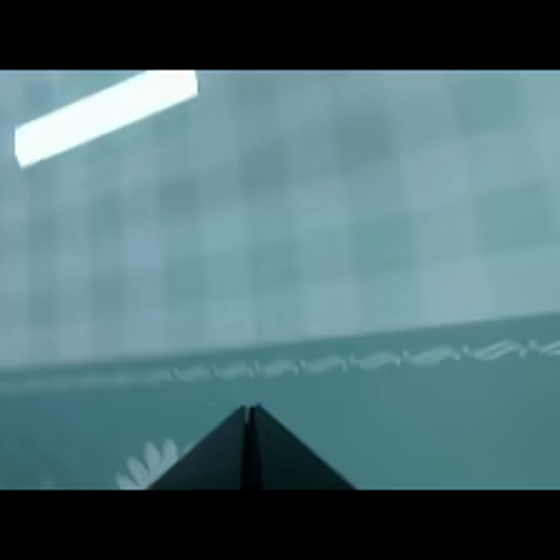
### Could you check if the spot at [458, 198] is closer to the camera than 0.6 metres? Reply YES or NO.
YES

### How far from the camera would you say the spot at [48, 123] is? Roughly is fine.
0.52 metres

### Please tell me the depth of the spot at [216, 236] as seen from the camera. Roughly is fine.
0.43 metres

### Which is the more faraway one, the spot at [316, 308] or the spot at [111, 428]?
the spot at [111, 428]

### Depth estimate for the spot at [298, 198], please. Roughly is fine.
0.40 metres

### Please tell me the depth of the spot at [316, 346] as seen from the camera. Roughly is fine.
0.38 metres

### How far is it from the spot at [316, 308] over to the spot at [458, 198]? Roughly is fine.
0.11 metres

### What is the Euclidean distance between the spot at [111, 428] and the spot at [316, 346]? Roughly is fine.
0.19 metres

